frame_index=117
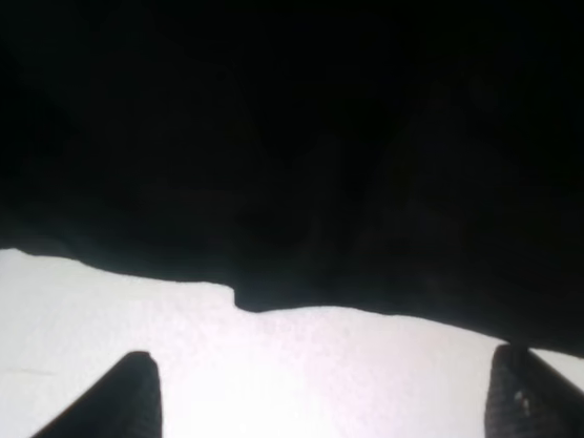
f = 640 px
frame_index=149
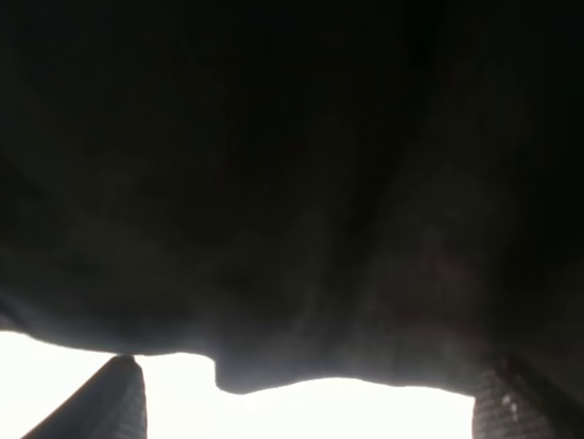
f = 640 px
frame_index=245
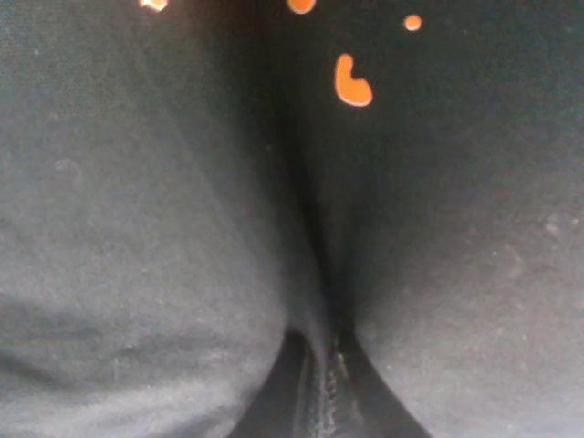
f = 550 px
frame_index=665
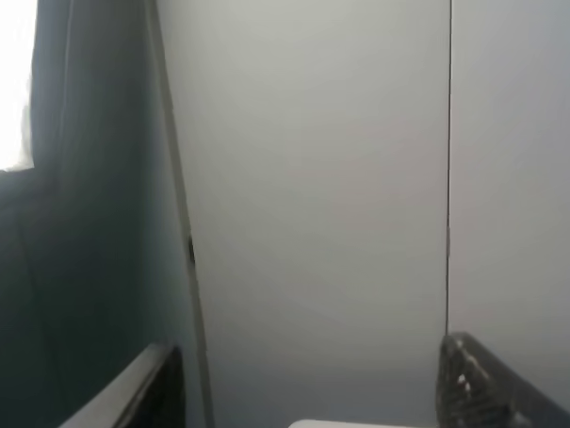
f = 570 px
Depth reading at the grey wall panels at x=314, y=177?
About 36.5 inches.

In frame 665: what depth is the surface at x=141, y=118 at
About 36.4 inches.

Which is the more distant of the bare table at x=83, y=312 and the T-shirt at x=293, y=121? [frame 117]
The bare table.

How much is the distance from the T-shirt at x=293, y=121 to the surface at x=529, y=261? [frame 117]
About 2.7 inches.

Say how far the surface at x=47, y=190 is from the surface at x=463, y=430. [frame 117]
About 5.4 inches.

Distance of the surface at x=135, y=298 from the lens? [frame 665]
About 39.3 inches.

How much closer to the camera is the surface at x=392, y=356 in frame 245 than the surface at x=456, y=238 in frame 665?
30.6 inches.

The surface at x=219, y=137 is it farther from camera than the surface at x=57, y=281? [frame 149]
No.

